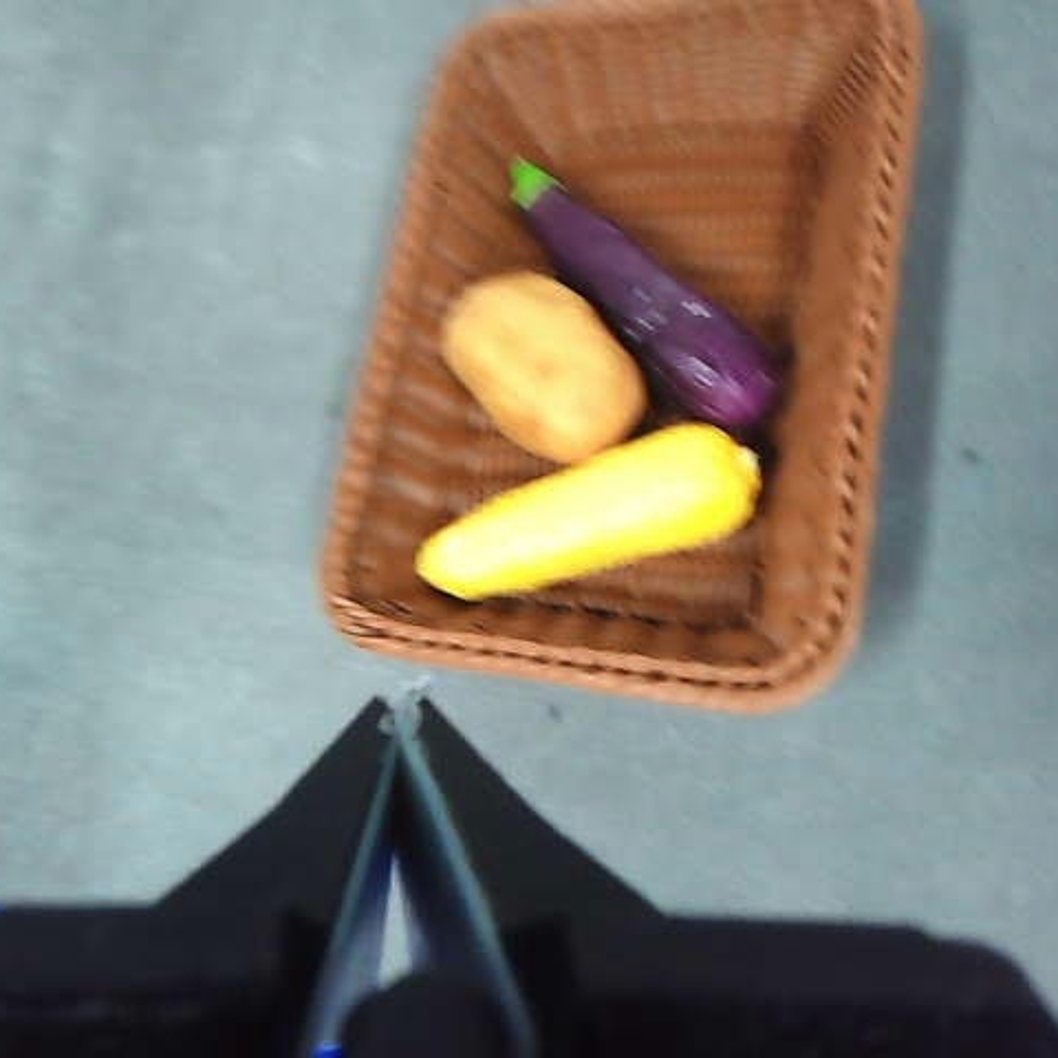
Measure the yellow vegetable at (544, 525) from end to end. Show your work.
Real size ≈ 13.7 cm
Edges: (414, 561), (759, 467)
Apparent size = √((759 − 414)² + (561 − 467)²) = 358 px
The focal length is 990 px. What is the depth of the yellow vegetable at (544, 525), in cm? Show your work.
Distance from the camera = focal length × real size / apparent size = 990 × 13.7 / 358 = 37.9 cm
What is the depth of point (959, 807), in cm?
34.7
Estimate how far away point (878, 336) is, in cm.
33.8
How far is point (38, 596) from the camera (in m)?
0.507
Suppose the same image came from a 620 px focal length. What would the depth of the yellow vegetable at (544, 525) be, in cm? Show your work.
Distance from the camera = focal length × real size / apparent size = 620 × 13.7 / 358 = 23.7 cm
